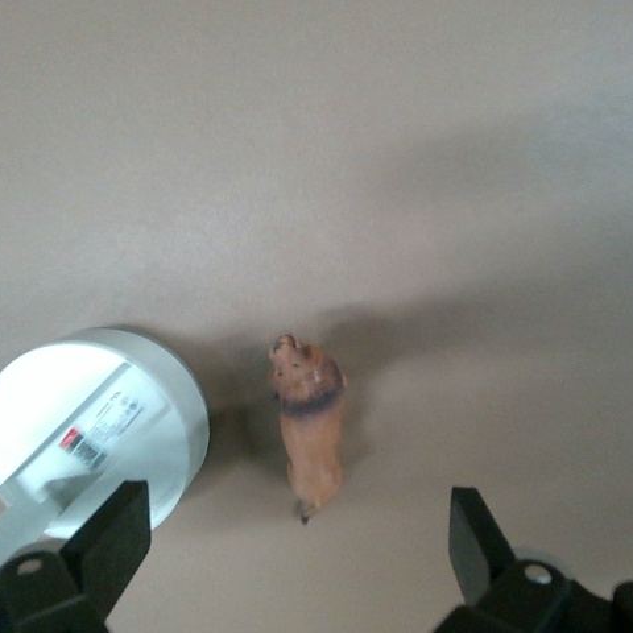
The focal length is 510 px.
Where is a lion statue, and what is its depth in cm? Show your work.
Position in the image: (309, 429)
Edges: (281, 431), (344, 420)
Apparent size = sqrt((344 - 281)^2 + (431 - 420)^2) = 64 px
True size: about 3.2 cm
Distance from the camera = focal length * true size / apparent size = 510 * 3.2 / 64 = 25.5 cm
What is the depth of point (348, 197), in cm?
27.4
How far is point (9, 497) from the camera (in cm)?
27.0
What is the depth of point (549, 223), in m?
0.271
